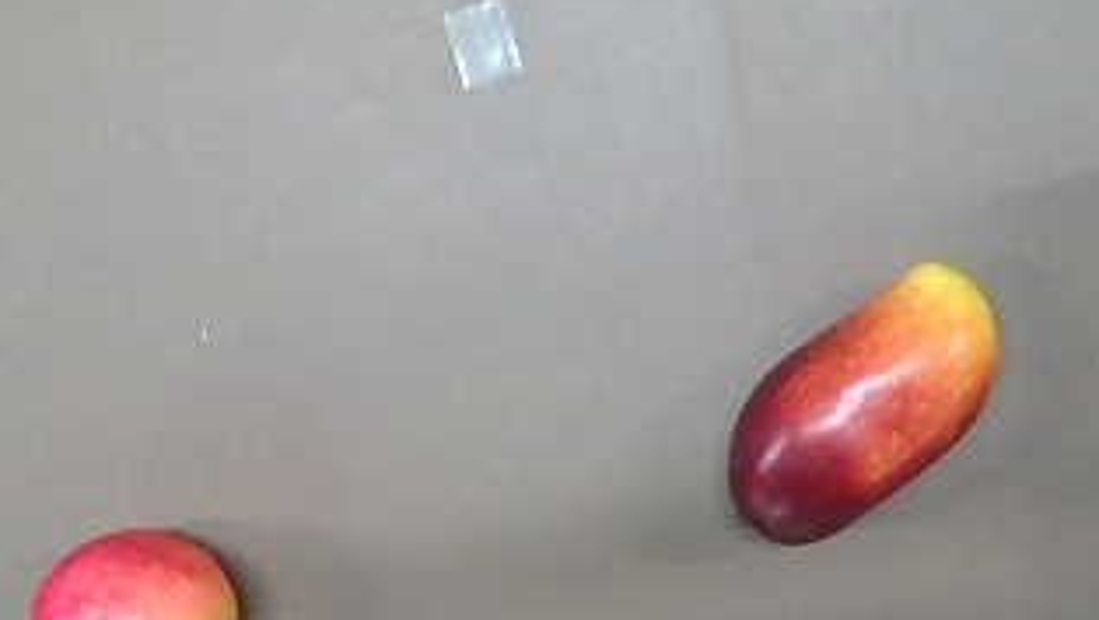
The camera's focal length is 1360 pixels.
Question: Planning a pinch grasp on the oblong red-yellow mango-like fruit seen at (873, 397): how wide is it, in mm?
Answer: 62 mm.

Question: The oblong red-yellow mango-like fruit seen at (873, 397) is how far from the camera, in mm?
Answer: 479 mm.

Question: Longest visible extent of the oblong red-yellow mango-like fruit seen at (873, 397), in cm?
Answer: 11.5 cm.

